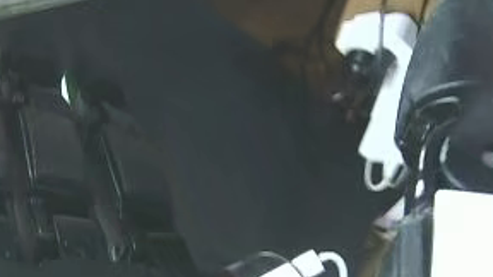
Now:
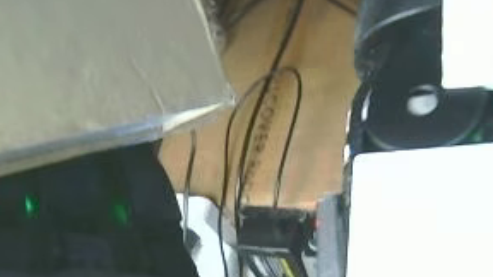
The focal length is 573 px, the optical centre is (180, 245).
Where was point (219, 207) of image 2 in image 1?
[418, 23]
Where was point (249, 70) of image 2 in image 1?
out of view
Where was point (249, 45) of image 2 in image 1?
out of view
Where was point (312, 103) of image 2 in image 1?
out of view
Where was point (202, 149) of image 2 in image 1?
out of view
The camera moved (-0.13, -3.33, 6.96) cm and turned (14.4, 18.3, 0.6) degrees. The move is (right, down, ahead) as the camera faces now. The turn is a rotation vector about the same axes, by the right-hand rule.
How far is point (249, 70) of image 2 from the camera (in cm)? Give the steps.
In image 1: out of view, so can't triangulate
Depth ≈ 69.4 cm
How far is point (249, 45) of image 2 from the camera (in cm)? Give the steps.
In image 1: out of view, so can't triangulate
Depth ≈ 71.3 cm
